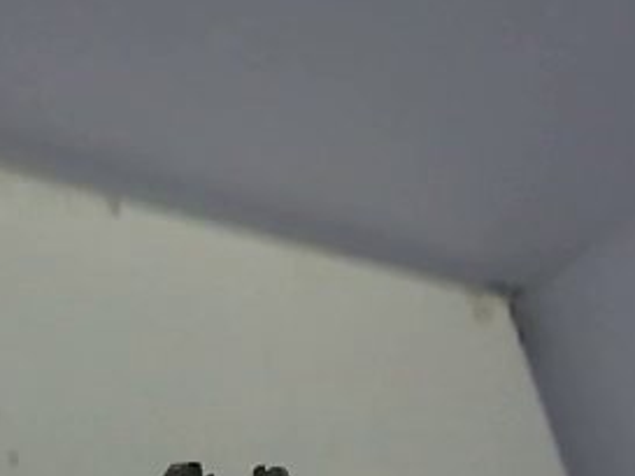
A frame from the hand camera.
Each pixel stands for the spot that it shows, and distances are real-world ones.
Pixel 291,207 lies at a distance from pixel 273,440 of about 20.9 cm.
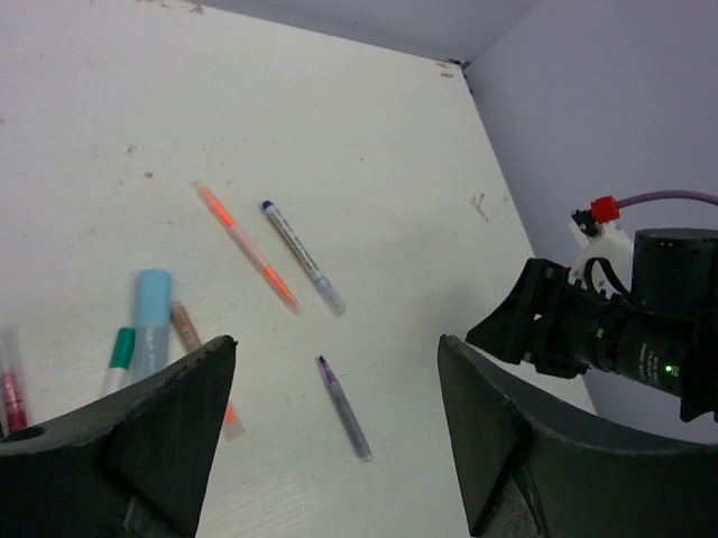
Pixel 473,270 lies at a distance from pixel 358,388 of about 24.9 cm.
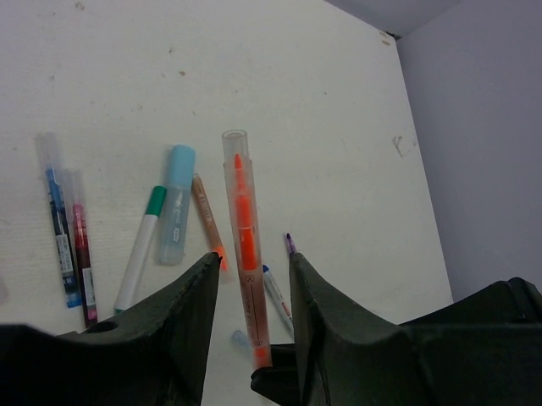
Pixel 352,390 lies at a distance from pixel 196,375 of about 6.2 cm.
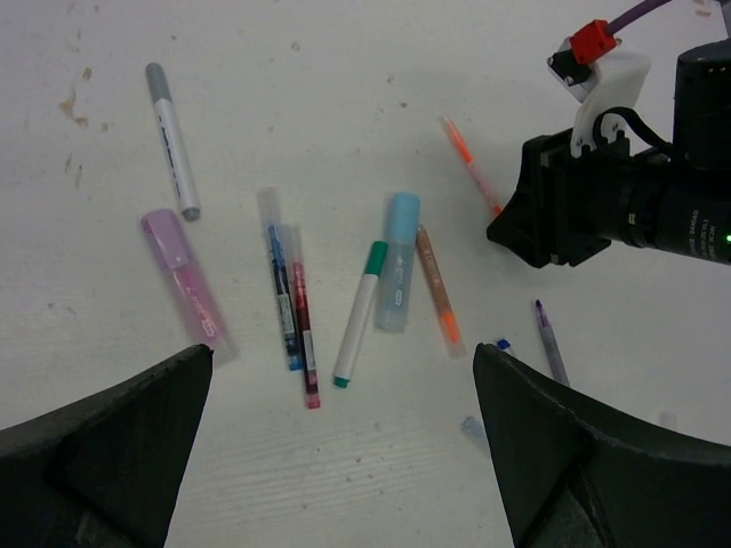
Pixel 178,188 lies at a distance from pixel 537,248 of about 27.5 cm.
